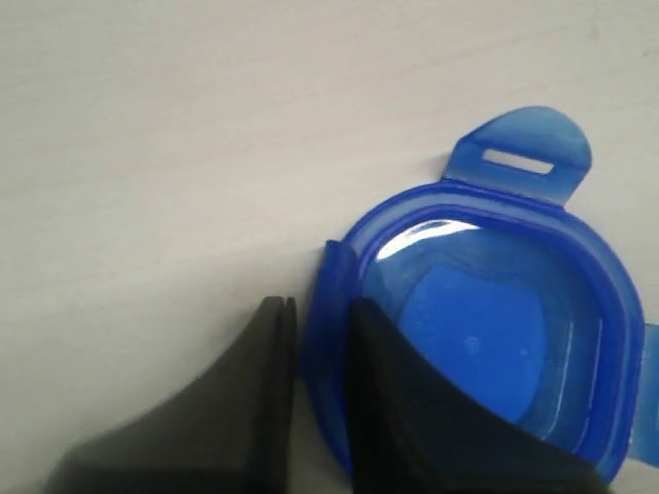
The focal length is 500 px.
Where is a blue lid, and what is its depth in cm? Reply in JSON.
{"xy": [505, 290], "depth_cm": 13.8}
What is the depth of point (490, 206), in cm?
13.9
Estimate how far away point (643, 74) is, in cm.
15.3
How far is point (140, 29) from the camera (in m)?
0.146
